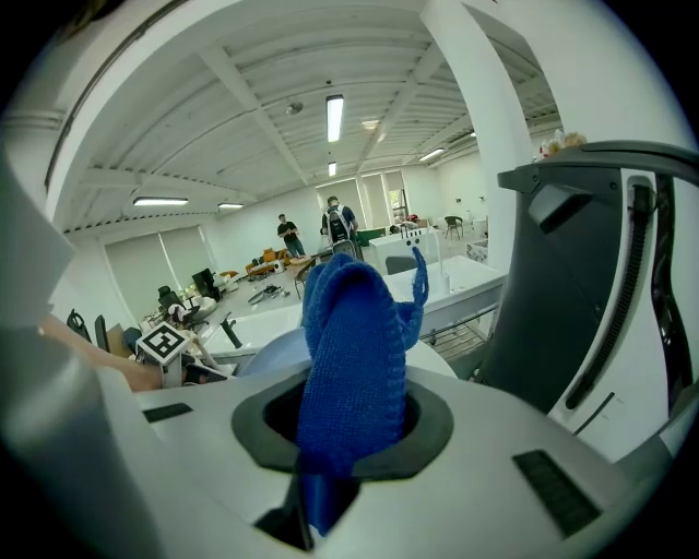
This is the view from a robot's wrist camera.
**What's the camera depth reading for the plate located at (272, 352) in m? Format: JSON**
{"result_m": 0.294}

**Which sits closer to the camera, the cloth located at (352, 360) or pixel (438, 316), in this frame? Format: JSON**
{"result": "cloth located at (352, 360)"}

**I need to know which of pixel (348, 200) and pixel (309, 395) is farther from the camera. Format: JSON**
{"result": "pixel (348, 200)"}

